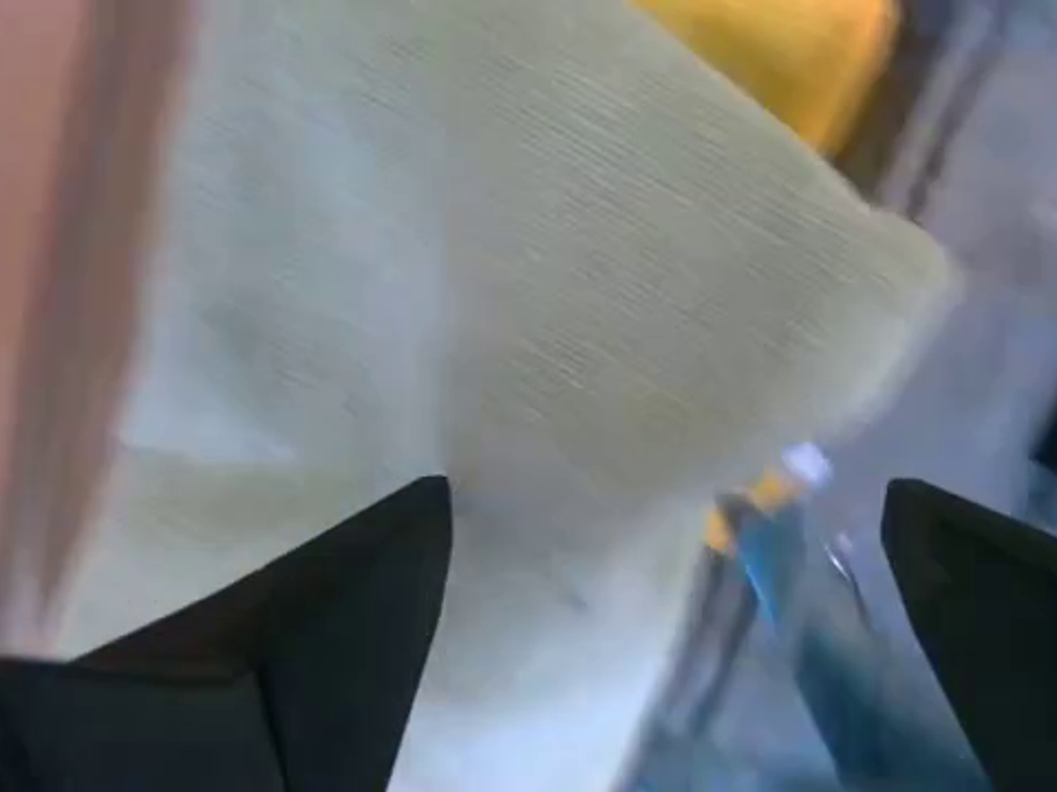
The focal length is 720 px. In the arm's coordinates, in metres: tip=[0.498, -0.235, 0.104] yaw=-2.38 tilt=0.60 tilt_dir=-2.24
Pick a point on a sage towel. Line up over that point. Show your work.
Sage towel: at (477, 332)
Going straight down, the gripper lands at: (574, 472)
Error right in the image ≈ -0.013 m
Error up in the image ≈ 0.024 m
Image right, in the arm's axes = (cos(yaw), sin(yaw)) = (cos(-2.38), sin(-2.38)) = (-0.724, -0.690)
Image up, in the arm's axes = (-sin(yaw), cos(yaw)) = (0.690, -0.724)
Move = error right × image right + error up × image up = -0.013 × (-0.724, -0.690) + 0.024 × (0.690, -0.724) = (0.026, -0.008) m
Target = tip + move = (0.498, -0.235) + (0.026, -0.008) = (0.524, -0.243) m
Distance to move = √(0.026² + (-0.008)²) = 0.027 m
Already lined up (within 0.02 m)? 0.027 ≥ 0.02, so no
